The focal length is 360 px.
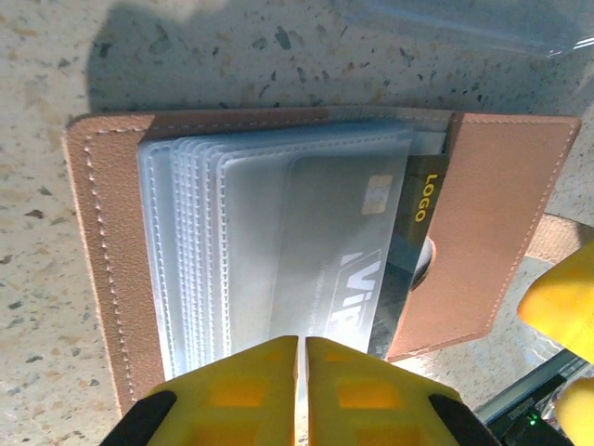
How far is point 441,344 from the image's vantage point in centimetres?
17.0

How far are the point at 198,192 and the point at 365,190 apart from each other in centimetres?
4.3

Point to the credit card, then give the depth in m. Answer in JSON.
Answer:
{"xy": [419, 209], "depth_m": 0.108}

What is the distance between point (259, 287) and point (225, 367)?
0.02 meters

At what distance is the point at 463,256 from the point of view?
0.14 meters

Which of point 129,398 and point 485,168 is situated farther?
point 485,168

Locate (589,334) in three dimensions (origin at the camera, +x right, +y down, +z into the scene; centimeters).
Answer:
(9.7, 3.7, 11.9)

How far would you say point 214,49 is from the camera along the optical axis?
75mm

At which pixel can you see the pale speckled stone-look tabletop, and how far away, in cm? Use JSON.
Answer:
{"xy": [37, 74], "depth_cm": 6.2}

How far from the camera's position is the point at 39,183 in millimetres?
69

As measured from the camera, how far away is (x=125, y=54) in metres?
0.07

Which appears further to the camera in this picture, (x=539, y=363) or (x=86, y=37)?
(x=539, y=363)

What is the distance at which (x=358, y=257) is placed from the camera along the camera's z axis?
0.10m

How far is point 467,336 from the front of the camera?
17.7 centimetres

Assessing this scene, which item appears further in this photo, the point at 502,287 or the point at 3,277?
the point at 502,287

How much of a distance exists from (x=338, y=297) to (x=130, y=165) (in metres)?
0.07

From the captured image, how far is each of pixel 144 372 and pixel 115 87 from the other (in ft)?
0.24

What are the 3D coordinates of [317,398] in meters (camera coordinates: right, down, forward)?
(0.004, 0.030, 0.061)

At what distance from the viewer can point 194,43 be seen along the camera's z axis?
7.2cm
